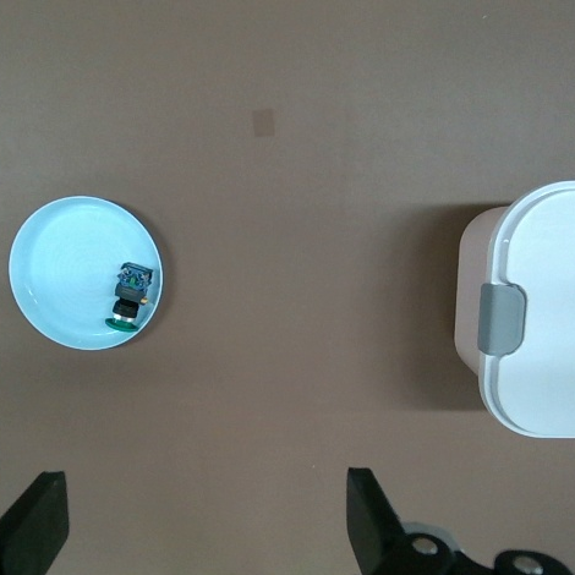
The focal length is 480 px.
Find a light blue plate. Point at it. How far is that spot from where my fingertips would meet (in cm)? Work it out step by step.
Where the fingertips would meet: at (210, 478), depth ≈ 16.4 cm
Light blue plate: at (71, 247), depth ≈ 57.5 cm
Ahead = object depth - fingertip depth = 57.5 - 16.4 = 41.1 cm
Right of the fingertips ≈ -19.4 cm
Down from the fingertips ≈ -12.4 cm
Straight-line distance = sqrt(ahead^2 + right^2 + down^2) = sqrt(41.1^2 + (-19.4)^2 + (-12.4)^2) = 47.1 cm
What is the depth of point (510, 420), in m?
0.437
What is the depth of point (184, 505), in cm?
63.6
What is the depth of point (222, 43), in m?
0.529
